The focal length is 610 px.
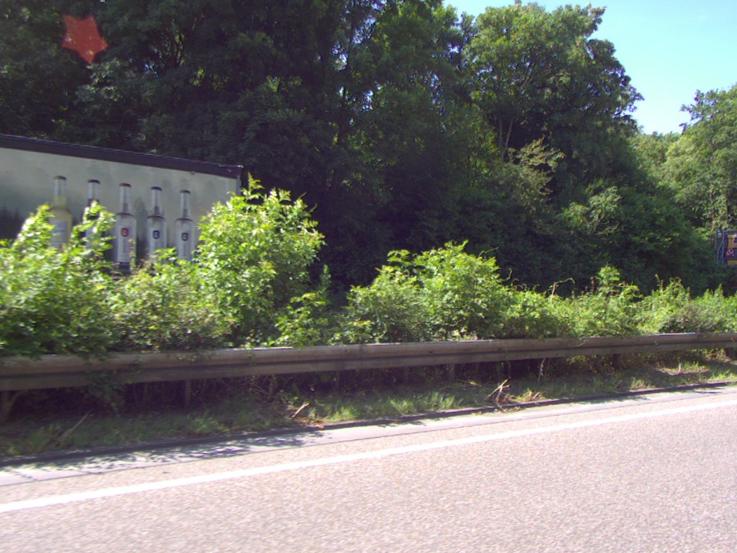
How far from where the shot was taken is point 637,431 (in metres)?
6.99

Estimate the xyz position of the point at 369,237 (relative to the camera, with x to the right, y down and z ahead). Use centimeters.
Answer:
(0, -172, 2876)

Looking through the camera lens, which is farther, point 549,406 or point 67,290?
point 549,406

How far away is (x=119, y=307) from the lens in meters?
6.16

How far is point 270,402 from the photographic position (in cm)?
678

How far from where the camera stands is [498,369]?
9910 mm

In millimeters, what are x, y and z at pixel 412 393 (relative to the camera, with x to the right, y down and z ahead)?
(542, 1438, 7918)

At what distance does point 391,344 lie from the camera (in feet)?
26.0

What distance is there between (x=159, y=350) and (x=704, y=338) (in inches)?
428

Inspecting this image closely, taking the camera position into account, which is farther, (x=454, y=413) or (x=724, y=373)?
(x=724, y=373)

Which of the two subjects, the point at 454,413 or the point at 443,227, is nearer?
the point at 454,413

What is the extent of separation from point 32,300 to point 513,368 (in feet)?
24.4

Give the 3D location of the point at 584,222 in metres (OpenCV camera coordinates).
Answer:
(12.81, -3.05, 38.51)

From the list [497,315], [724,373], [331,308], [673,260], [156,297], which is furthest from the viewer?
[673,260]

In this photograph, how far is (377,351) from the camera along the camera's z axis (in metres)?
7.85

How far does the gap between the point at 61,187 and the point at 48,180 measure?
289mm

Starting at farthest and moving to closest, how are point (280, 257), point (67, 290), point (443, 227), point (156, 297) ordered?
point (443, 227) > point (280, 257) > point (156, 297) > point (67, 290)

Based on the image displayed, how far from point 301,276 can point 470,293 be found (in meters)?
2.48

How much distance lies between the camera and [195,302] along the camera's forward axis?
7090 mm

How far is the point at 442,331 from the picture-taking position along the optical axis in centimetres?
917

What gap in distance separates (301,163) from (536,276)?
17.9 metres

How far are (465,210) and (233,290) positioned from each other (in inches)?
1133

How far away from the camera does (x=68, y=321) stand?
5563mm
